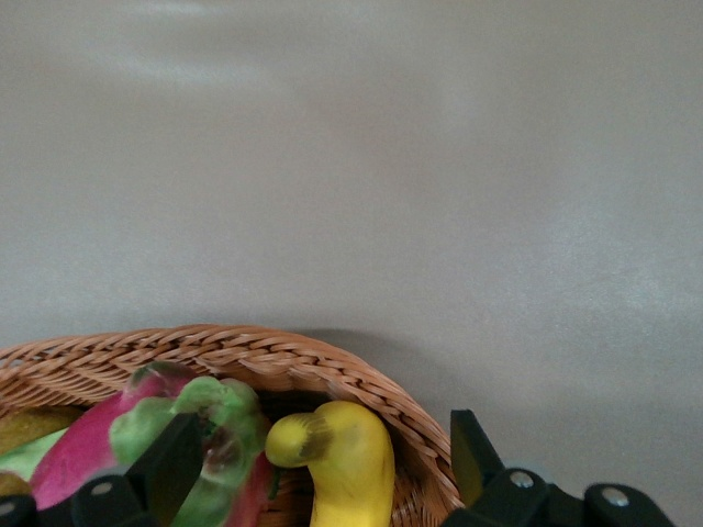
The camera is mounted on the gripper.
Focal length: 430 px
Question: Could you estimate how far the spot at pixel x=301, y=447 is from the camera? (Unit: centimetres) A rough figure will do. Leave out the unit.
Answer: 18

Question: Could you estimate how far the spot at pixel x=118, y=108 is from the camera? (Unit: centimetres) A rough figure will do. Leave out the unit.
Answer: 30

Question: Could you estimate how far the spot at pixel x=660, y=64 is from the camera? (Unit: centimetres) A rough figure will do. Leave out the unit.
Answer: 26

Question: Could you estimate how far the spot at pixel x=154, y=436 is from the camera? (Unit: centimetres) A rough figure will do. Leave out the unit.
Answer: 16

